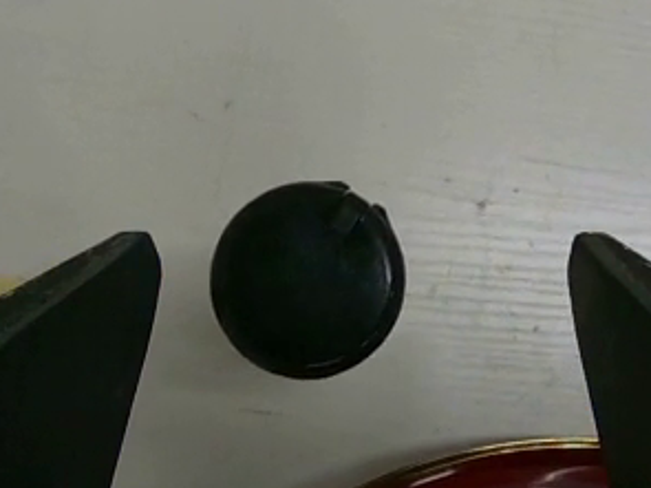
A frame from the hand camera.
**Question:** camera to point <382, 261> distance pls
In millimetres, please. A rough figure will do.
**Answer:** 182 millimetres from the camera.

**Question:** So how far away from us is point <12, 129> in this picture? In millimetres, please. A rough figure will do.
**Answer:** It's about 292 millimetres away.

**Question:** Give me the direct distance from point <382, 261> to point <296, 151>. In millimetres, please. A rough figure will do.
**Answer:** Somewhere around 115 millimetres.

